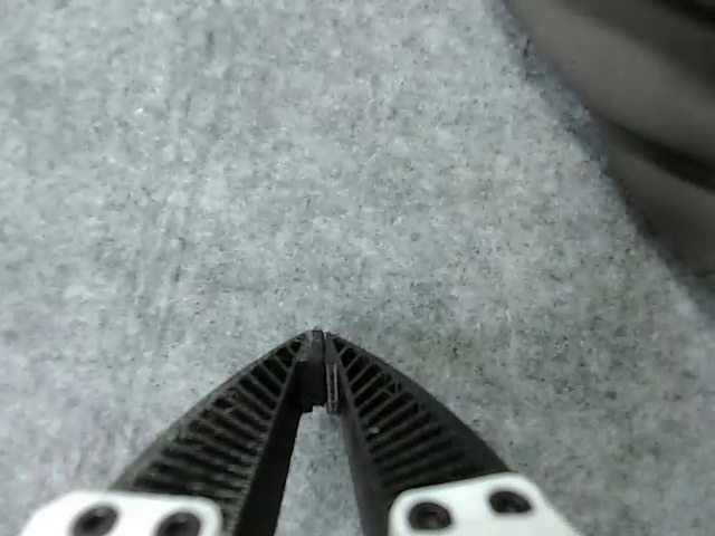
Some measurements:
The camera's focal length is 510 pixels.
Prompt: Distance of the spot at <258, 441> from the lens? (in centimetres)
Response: about 8.9 centimetres

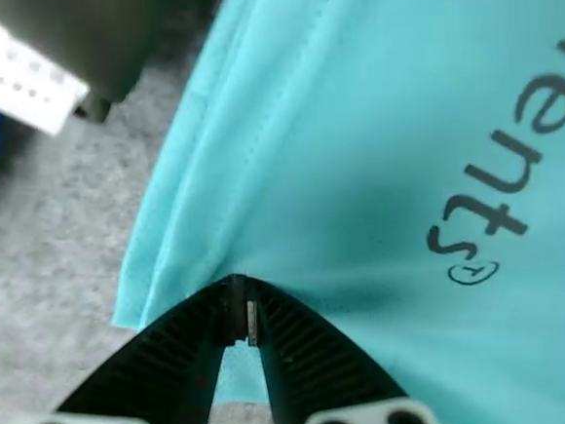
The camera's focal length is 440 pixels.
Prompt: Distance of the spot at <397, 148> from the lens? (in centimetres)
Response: about 9.9 centimetres

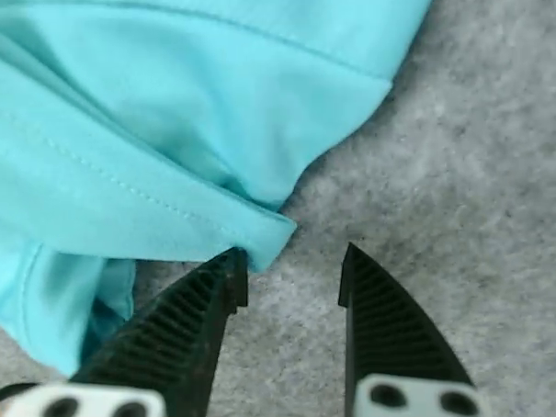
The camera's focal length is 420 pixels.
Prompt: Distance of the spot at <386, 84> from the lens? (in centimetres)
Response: about 9.5 centimetres

